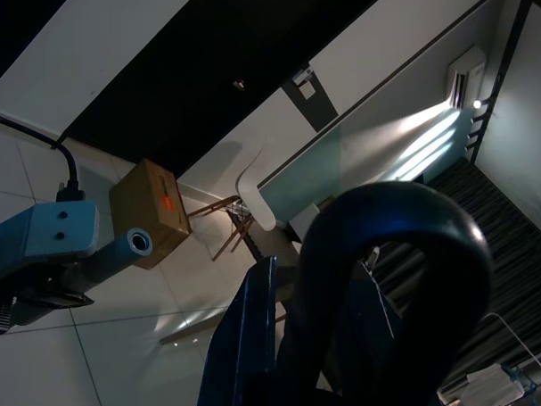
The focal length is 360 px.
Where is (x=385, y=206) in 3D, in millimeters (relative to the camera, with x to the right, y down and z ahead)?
(18, 1, 55)

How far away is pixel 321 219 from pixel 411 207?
0.015 metres

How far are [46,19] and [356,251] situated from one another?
5.123ft

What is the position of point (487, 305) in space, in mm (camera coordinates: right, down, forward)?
(37, 18, 62)

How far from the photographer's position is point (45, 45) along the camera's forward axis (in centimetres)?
129.6

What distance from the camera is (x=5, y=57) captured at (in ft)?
4.158

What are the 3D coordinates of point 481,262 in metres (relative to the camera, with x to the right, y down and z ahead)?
(0.034, 0.010, 0.057)

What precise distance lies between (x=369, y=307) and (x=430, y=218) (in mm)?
36

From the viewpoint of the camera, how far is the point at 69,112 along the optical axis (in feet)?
4.995

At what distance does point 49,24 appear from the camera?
1.256 m

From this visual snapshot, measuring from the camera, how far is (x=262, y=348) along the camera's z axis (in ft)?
0.234

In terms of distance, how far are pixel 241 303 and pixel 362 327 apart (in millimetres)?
27

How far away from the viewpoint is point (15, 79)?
1323 mm

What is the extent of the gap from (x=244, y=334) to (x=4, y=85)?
1639 millimetres

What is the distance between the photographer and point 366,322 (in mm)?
77

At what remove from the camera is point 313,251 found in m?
0.061

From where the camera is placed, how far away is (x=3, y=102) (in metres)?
1.352
